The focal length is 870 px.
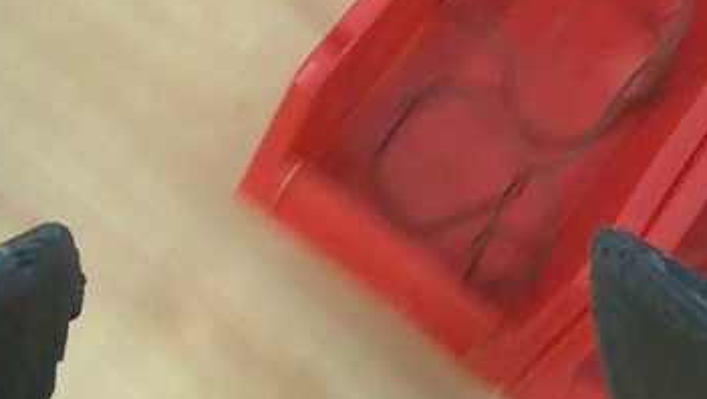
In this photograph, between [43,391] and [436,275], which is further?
[436,275]

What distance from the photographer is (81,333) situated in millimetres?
337

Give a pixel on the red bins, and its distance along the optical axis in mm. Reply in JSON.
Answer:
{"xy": [383, 242], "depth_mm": 305}

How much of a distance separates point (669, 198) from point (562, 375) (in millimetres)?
69

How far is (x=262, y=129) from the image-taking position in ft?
1.171

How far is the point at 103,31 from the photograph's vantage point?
0.361m

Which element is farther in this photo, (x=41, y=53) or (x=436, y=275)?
(x=41, y=53)

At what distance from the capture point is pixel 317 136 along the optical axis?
12.72 inches

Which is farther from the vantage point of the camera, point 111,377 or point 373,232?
point 111,377

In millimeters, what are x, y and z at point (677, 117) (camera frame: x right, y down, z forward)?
(113, -29, 297)

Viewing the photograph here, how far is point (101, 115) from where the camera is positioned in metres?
0.354

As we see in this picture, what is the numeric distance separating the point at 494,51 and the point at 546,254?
0.293 feet

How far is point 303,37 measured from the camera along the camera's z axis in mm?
366

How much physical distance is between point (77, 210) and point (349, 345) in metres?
0.120

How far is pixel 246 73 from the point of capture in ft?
1.185

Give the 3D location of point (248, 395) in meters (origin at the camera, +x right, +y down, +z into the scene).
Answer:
(-0.040, 0.075, 0.337)

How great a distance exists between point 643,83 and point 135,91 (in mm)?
214

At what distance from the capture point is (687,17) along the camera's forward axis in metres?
0.337
